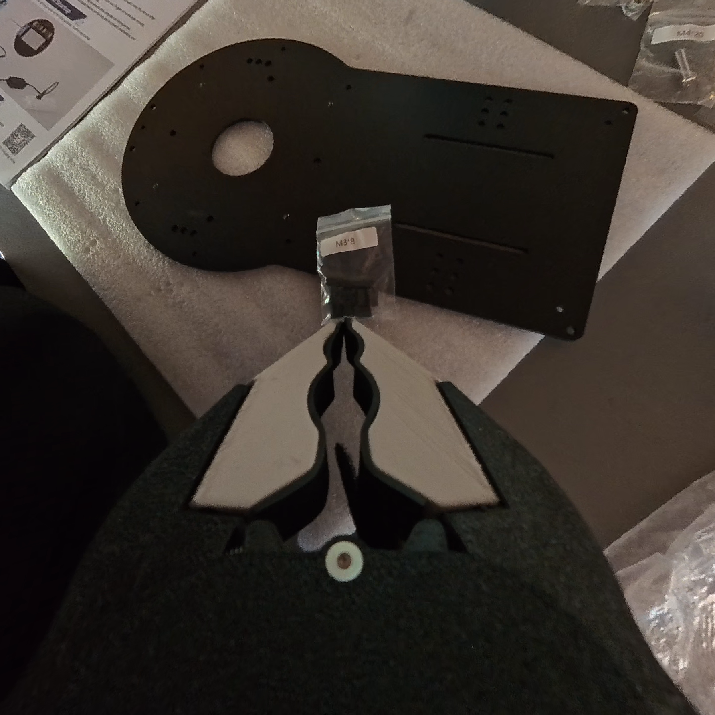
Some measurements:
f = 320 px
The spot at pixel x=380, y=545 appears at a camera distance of 148 mm.
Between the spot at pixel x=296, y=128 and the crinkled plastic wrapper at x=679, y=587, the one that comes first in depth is the crinkled plastic wrapper at x=679, y=587.
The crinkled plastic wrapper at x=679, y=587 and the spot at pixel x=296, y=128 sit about 284 mm from each other.
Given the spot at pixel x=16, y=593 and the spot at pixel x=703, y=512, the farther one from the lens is the spot at pixel x=703, y=512.
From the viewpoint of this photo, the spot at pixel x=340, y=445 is 157 mm away.
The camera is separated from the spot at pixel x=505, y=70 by 184 mm.
